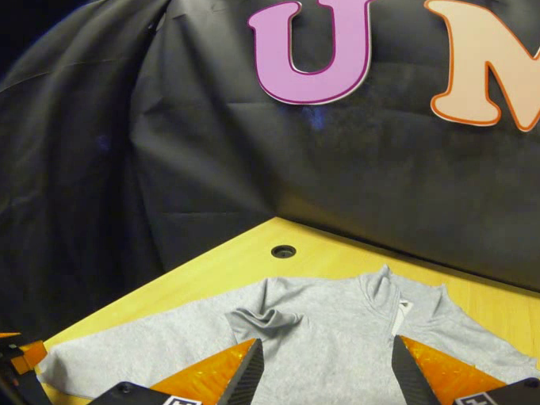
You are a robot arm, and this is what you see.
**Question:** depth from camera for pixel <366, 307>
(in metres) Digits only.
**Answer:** 0.355

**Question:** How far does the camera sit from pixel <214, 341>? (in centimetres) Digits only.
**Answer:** 29.4

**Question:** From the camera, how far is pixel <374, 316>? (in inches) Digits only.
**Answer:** 13.1

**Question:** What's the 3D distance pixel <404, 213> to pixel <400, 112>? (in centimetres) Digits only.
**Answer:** 22.9

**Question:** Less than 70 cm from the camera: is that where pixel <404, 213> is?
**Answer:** yes

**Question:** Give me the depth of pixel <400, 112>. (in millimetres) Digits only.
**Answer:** 386

